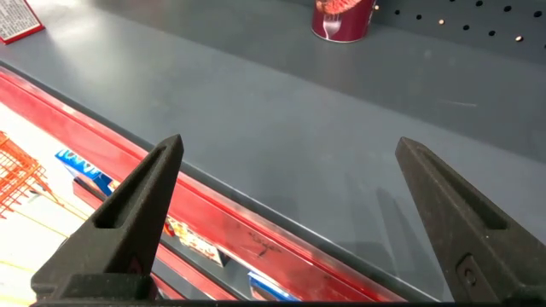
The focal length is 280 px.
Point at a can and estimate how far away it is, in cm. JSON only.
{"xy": [342, 16], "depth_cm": 29.4}
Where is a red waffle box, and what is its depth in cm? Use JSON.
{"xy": [20, 22], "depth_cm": 31.2}
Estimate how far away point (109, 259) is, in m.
0.07
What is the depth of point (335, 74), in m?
0.26
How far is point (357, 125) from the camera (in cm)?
22.1
